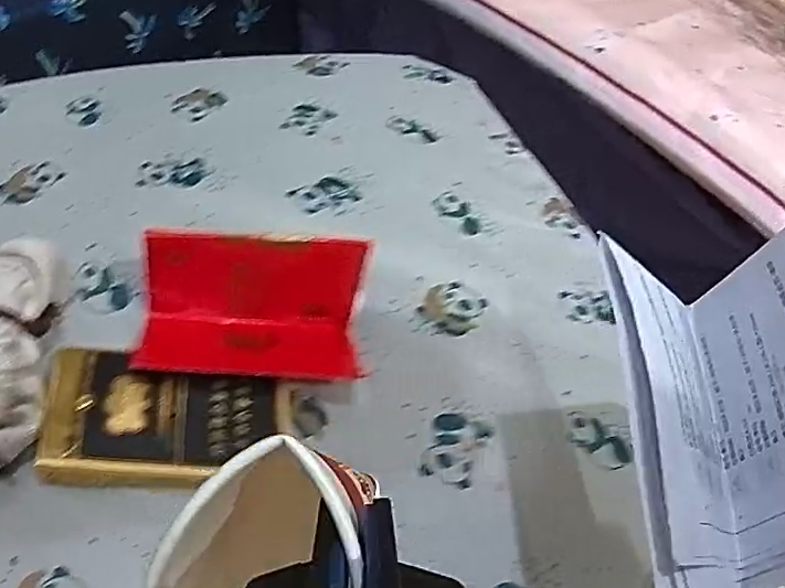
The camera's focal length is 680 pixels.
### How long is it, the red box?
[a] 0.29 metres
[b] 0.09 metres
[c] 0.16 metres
[b]

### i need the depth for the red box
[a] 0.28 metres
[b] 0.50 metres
[a]

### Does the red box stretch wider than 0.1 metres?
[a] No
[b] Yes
[a]

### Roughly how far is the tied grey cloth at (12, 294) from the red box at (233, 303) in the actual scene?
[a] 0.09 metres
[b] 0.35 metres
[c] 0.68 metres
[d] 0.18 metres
[a]

